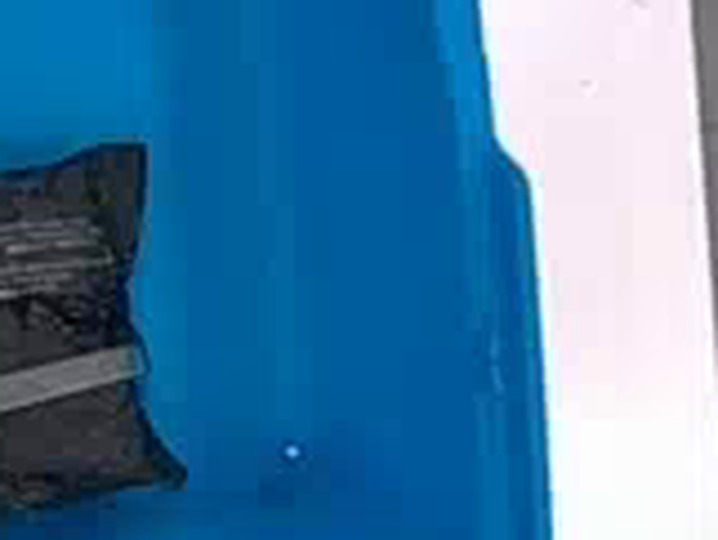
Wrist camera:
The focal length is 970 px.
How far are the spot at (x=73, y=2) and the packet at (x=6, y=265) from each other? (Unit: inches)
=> 3
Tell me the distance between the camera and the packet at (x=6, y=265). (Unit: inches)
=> 8
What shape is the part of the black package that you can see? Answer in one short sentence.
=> It is roughly rectangular, with pointed corners that flare out and a side that curves inward.
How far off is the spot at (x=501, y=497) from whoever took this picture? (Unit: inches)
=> 10
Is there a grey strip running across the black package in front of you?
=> Yes, there is.
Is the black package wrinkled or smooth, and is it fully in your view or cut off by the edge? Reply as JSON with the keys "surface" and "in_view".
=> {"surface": "wrinkled", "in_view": "cut off"}
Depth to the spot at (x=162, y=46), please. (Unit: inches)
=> 11
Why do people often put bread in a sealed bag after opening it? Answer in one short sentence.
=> Sealing it keeps the bread from drying out and going stale quickly.
